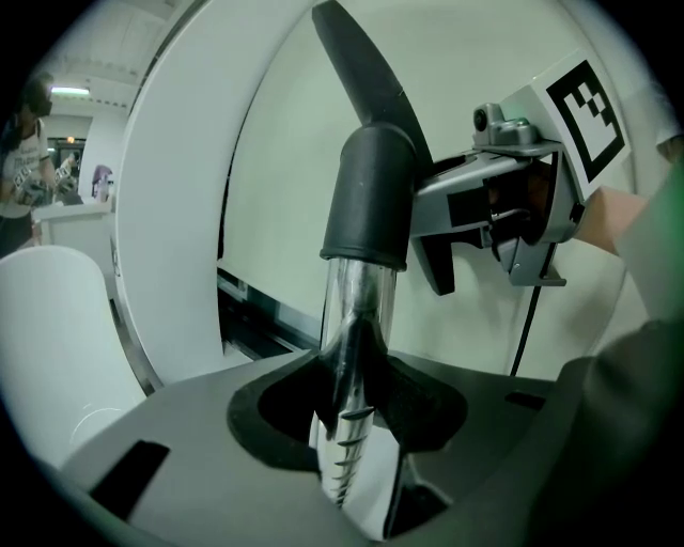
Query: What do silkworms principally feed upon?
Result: Silkworms feed principally upon mulberry leaves.
Query: What distance is the spot @ [369, 192] from the camera at?
Result: approx. 63 mm
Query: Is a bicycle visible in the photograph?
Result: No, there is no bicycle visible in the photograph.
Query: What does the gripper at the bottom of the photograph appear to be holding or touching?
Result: A shiny metallic cylinder with a black upper part
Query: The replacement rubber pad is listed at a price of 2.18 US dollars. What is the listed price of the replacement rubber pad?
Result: 2.18 US dollars
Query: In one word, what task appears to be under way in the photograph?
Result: Grasping
